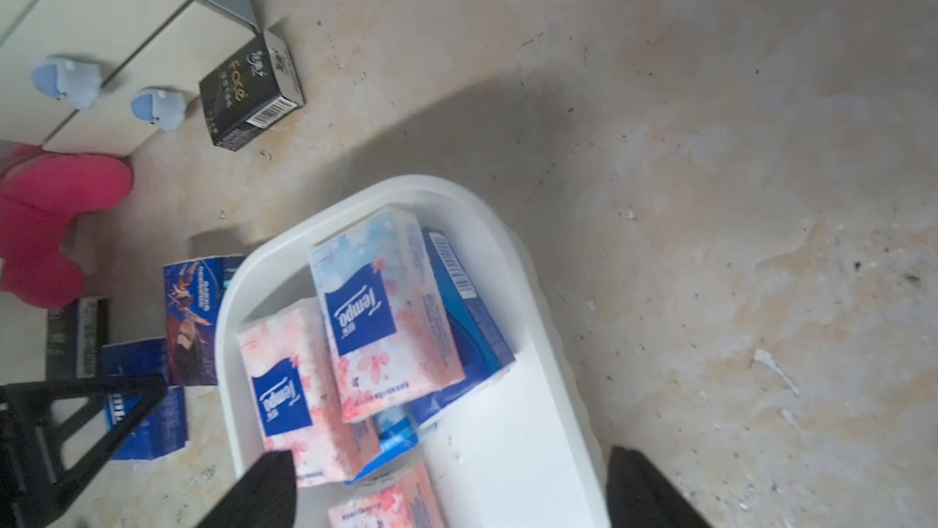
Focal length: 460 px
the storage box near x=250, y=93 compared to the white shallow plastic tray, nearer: The white shallow plastic tray
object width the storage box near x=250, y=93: 68 mm
